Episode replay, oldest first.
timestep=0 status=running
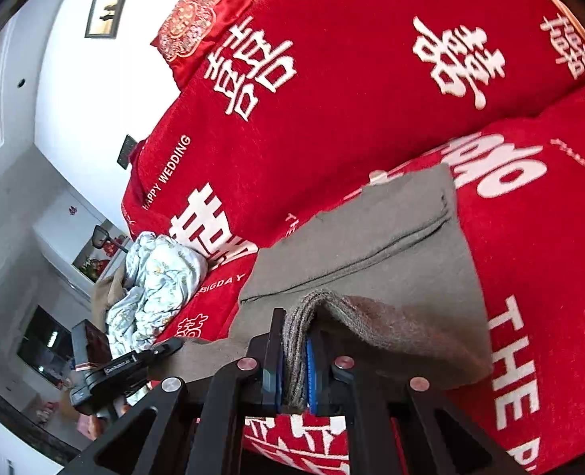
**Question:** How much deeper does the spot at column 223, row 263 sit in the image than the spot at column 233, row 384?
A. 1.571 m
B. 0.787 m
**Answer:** B

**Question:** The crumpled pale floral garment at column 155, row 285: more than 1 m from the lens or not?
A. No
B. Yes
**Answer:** A

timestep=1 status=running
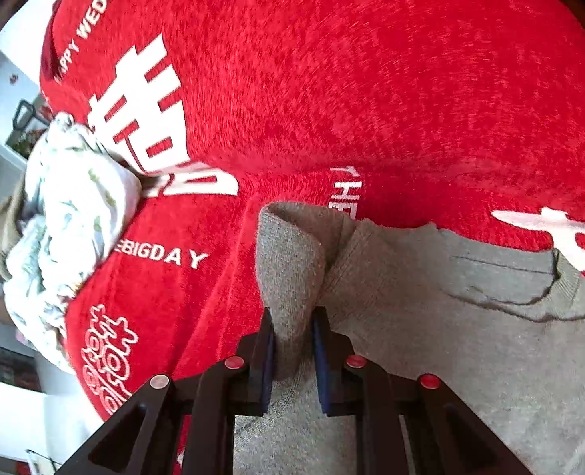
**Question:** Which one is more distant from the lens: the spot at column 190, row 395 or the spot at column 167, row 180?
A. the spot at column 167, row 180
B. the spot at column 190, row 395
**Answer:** A

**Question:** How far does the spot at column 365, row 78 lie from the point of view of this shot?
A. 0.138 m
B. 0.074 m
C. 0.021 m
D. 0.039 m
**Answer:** A

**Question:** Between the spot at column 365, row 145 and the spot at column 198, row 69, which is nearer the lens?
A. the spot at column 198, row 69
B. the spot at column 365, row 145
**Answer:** B

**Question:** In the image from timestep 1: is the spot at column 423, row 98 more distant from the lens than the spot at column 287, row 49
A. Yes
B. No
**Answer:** B

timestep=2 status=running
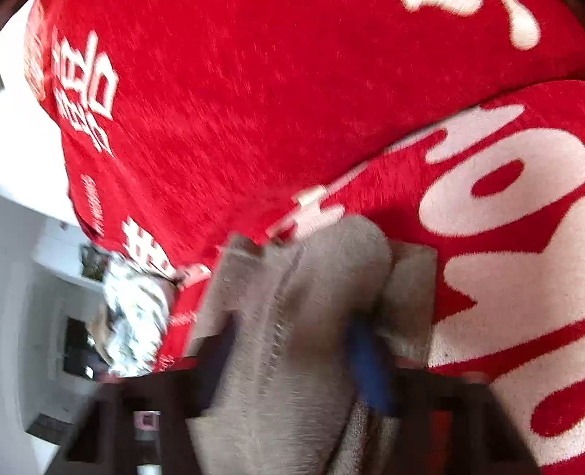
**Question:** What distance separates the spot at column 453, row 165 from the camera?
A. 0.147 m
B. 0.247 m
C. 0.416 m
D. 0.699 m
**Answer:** A

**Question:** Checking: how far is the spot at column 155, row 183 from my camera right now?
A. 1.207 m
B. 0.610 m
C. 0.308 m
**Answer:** C

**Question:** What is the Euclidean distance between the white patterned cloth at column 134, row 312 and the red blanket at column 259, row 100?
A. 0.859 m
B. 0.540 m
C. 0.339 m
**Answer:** A

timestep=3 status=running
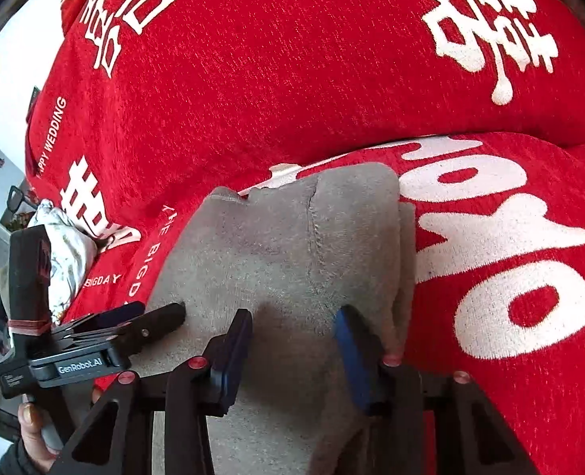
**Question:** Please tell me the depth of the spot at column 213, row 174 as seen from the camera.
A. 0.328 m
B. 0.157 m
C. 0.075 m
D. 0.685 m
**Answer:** A

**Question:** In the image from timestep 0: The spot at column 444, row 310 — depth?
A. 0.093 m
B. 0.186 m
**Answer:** B

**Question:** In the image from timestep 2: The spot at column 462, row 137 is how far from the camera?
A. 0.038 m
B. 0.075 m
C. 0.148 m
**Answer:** C

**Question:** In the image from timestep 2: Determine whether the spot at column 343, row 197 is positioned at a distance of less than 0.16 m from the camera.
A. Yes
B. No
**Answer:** B

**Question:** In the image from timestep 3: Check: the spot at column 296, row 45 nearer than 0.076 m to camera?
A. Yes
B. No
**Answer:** B

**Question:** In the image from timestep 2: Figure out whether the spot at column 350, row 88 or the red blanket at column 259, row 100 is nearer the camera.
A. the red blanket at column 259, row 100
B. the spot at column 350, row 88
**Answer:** B

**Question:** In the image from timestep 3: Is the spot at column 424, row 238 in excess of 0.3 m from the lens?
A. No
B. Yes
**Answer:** A

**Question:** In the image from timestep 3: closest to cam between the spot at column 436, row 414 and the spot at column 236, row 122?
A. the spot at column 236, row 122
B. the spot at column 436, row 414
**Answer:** B

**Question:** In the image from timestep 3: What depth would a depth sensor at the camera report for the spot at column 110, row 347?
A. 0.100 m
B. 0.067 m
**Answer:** A

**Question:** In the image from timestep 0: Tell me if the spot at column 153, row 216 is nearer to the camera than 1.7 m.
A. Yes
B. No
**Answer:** A

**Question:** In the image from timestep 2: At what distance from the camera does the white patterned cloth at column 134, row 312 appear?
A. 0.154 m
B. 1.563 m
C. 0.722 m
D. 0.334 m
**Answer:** C

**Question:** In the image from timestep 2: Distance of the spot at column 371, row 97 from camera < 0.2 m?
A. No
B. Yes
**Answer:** B

